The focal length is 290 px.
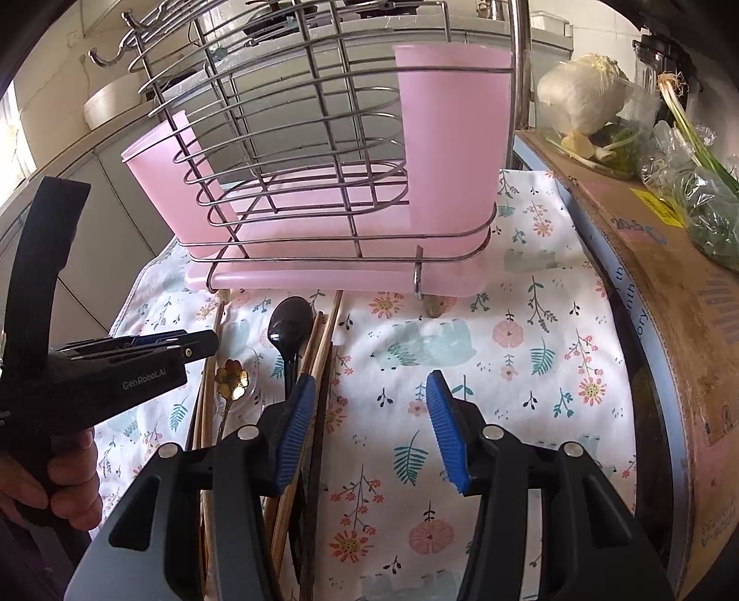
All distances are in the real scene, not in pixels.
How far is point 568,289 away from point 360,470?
19.3 centimetres

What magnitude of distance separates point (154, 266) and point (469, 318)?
1.173 ft

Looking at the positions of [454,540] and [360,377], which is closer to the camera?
[454,540]

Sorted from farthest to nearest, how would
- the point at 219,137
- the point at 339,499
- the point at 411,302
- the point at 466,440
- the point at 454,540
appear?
the point at 219,137 → the point at 411,302 → the point at 339,499 → the point at 454,540 → the point at 466,440

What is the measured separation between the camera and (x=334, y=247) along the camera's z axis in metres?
0.20

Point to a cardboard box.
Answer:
[665,259]

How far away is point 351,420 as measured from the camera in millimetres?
162

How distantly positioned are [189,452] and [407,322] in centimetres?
15.9

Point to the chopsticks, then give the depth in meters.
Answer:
(319, 356), 0.180 meters

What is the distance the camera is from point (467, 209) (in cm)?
14.5

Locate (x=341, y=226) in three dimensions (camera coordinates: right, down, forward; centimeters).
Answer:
(-2.3, -6.1, 21.5)

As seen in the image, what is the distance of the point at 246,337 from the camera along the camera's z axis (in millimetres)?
210

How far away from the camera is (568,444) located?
6.5cm

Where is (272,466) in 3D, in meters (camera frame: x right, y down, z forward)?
(-0.028, 0.045, 0.068)

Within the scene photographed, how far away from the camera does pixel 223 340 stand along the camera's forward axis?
21.0 cm

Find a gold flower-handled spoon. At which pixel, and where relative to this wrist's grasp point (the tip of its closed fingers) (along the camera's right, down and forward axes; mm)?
(231, 379), offset (-98, 16, 48)

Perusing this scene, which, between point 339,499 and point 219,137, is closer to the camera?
point 339,499

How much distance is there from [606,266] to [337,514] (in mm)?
316

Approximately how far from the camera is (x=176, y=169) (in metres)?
0.15

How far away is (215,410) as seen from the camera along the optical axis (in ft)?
0.56

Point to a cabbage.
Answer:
(582,93)
